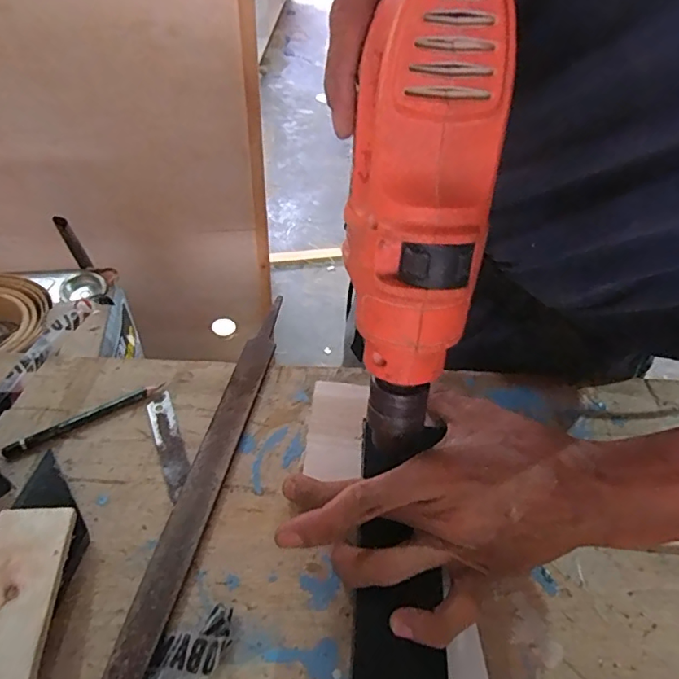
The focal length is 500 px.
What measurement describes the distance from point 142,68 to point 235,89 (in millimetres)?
167

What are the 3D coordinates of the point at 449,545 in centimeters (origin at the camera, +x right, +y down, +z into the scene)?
(5.6, 10.5, 25.4)

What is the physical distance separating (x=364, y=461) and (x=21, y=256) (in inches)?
43.68

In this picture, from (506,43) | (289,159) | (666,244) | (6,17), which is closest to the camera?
(506,43)

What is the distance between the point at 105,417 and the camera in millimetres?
348

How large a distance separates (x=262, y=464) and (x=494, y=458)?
150 mm

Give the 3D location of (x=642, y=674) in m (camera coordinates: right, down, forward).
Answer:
(0.154, 0.170, 0.253)

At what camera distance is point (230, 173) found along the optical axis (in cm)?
100.4

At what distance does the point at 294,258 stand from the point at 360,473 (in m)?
1.54

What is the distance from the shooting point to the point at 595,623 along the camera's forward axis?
0.27 metres

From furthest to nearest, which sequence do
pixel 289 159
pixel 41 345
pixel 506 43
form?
pixel 289 159 → pixel 41 345 → pixel 506 43

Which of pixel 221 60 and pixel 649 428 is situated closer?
pixel 649 428

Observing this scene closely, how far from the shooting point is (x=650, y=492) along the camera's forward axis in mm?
244

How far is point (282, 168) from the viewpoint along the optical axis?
225.0 centimetres

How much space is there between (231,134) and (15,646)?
0.90m

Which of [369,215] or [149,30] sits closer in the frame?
[369,215]

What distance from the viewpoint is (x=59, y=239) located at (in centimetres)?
107.4

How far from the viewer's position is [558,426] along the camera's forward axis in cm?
36.3

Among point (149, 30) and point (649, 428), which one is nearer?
point (649, 428)

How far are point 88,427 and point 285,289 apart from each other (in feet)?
4.55

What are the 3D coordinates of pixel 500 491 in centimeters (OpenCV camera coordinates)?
(8.2, 7.8, 25.7)

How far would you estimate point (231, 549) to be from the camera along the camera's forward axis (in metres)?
0.29

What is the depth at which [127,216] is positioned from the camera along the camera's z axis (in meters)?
1.02
